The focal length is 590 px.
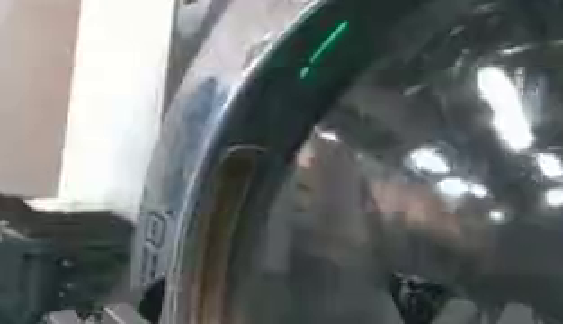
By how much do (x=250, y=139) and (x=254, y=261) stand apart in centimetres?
9.4

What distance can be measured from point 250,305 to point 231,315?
16mm

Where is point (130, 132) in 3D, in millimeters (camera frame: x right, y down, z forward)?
(-491, -96, 1876)

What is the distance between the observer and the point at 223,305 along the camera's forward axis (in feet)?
1.36

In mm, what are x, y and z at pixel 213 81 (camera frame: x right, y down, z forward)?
(-43, -50, 362)

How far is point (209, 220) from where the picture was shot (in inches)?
15.10

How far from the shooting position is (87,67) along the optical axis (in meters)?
2.04

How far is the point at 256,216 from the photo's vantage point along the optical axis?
0.41 m

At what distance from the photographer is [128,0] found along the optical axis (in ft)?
6.30

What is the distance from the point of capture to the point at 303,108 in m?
0.38

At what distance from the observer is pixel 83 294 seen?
158.1 centimetres

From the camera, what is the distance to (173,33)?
462 mm

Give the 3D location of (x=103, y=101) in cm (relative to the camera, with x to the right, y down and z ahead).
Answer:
(-61.2, -20.6, 197.8)

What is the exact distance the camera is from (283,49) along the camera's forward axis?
34.1 cm
